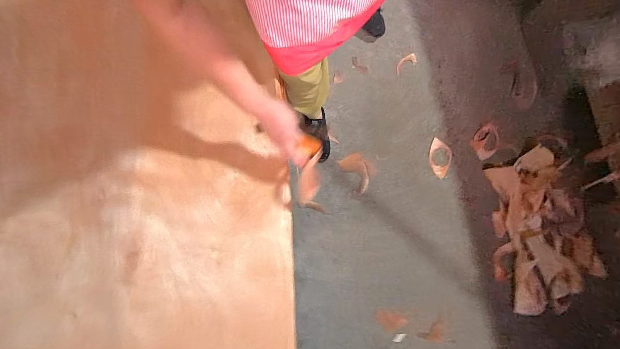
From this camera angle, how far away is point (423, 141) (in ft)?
3.737

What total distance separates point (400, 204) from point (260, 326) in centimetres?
68.1

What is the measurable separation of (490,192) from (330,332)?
0.789 m

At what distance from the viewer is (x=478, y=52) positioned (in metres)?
1.266

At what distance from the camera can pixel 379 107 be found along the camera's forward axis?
119.2 centimetres

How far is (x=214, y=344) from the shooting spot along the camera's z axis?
2.023 ft

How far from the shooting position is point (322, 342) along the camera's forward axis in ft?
3.158

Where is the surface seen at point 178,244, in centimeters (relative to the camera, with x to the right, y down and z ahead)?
(-30.5, 16.2, 66.5)

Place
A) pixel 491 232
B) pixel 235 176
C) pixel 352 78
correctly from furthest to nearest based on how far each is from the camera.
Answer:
1. pixel 352 78
2. pixel 491 232
3. pixel 235 176

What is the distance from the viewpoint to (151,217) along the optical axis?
66.6 cm

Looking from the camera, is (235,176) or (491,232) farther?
(491,232)

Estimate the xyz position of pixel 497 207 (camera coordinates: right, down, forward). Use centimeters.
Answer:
(70.3, 12.2, 107.6)

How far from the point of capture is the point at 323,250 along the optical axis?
105.6cm

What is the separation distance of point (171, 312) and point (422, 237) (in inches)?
33.08

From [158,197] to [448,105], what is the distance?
3.642 ft

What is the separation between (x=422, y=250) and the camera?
105.2cm

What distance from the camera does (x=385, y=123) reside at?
1.167m

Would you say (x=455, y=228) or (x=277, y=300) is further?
(x=455, y=228)

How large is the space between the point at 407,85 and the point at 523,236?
71.6 cm

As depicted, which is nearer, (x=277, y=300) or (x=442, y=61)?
(x=277, y=300)

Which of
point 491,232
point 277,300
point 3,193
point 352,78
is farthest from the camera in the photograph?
point 352,78

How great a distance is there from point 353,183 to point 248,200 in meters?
0.519

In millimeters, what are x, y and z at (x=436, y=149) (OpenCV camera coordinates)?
(499, -97, 1131)
